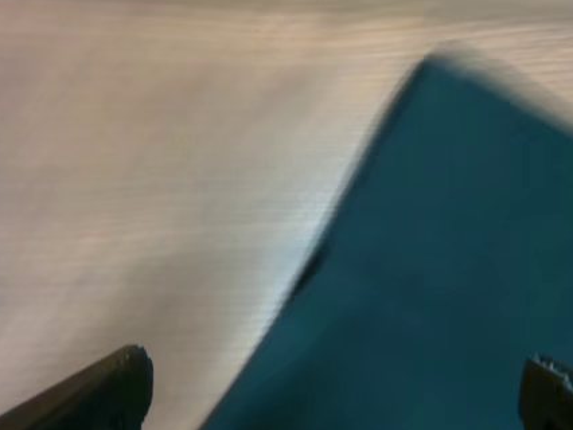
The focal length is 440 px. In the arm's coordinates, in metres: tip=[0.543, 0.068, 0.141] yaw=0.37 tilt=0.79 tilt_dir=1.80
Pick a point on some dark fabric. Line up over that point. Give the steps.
Dark fabric: at (509, 250)
Where the gripper would land: (298, 365)
Offset right in the image ≈ 0.127 m
Offset up in the image ≈ 0.069 m
Image right, in the arm's axes = (cos(yaw), sin(yaw)) = (cos(0.37), sin(0.37)) = (0.932, 0.362)
Image up, in the arm's axes = (-sin(yaw), cos(yaw)) = (-0.362, 0.932)
Move = offset right · image right + offset up · image up = 0.127 · (0.932, 0.362) + 0.069 · (-0.362, 0.932) = (0.093, 0.110) m
Goal = tip + move = (0.543, 0.068) + (0.093, 0.110) = (0.636, 0.178) m
Distance to move = √(0.093² + 0.110²) = 0.144 m
Lined up already (within 0.02 m)? 0.144 ≥ 0.02, so no
